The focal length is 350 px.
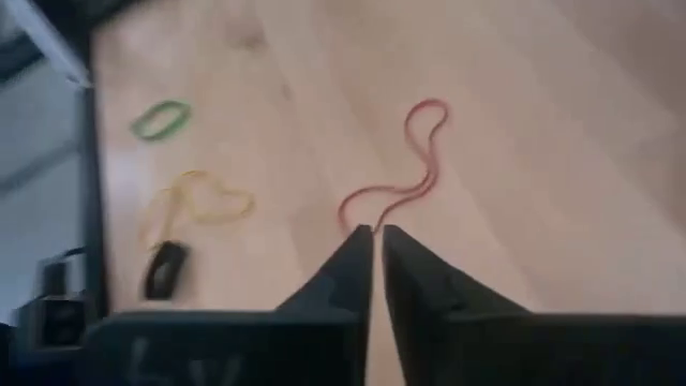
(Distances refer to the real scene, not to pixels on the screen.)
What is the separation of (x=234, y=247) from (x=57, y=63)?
37.2cm

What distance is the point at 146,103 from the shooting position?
16.11 inches

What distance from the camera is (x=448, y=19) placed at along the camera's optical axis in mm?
319

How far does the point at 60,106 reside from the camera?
1.499ft

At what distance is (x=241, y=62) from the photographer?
15.08 inches

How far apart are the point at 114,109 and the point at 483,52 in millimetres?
420

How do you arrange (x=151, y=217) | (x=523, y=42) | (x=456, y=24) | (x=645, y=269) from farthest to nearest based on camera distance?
(x=151, y=217) > (x=456, y=24) > (x=523, y=42) > (x=645, y=269)

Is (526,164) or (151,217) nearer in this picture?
(526,164)

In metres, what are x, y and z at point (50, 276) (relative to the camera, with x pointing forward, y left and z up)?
(0.306, 0.256, -0.075)

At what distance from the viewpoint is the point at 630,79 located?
250 mm

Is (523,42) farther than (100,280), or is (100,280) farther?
(100,280)

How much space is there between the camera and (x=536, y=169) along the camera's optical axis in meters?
0.248

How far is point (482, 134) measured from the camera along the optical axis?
0.270 meters

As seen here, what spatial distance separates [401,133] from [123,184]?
0.297 m

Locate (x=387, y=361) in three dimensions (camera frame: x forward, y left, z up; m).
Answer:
(0.233, -0.032, -0.114)

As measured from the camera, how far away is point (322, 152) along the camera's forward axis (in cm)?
30.9

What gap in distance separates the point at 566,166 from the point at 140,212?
377 millimetres

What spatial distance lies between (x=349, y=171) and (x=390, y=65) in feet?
0.357

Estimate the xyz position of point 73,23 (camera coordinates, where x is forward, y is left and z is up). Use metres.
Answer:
(0.480, 0.371, 0.234)

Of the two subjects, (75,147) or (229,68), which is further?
(75,147)

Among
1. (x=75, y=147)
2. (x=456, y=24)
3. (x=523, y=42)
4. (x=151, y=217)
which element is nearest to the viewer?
(x=523, y=42)

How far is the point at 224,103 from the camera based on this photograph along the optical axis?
0.368 m

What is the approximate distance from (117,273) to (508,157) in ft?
1.187
